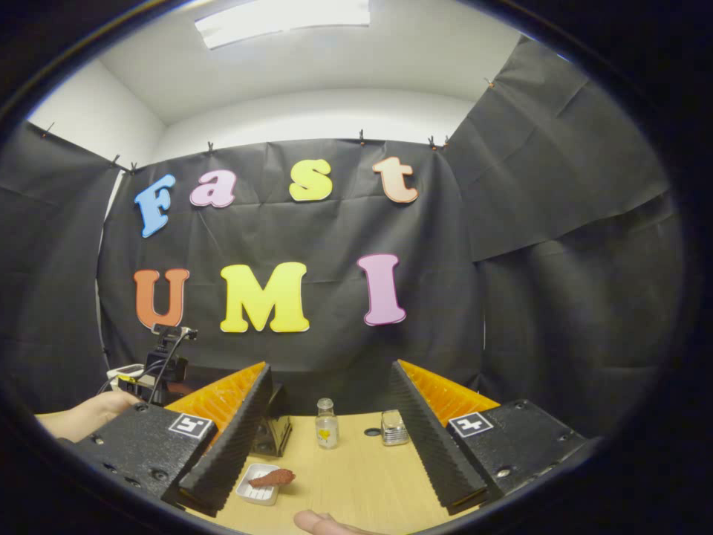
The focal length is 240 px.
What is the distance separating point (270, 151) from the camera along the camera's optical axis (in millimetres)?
1013

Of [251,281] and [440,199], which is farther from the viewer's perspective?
[440,199]

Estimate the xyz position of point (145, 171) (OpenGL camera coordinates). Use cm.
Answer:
(-121.8, 67.3, -86.4)

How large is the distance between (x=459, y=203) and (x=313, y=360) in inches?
39.68

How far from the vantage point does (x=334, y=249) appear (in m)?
0.945

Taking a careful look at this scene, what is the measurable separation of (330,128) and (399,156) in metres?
0.529

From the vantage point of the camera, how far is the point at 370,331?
0.873 meters

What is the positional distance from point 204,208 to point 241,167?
29.0cm

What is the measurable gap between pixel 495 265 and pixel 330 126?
1294mm

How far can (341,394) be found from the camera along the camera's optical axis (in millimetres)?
801

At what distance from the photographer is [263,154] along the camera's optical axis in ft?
3.276

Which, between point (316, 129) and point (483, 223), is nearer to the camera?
point (483, 223)

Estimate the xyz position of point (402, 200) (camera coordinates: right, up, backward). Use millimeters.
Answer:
(215, 338, -1026)

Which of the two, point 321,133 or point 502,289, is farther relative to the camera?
point 321,133

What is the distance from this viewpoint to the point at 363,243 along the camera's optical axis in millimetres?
962

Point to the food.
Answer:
(272,476)

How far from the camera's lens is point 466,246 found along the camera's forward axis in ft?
3.216

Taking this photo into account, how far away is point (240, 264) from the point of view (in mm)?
873
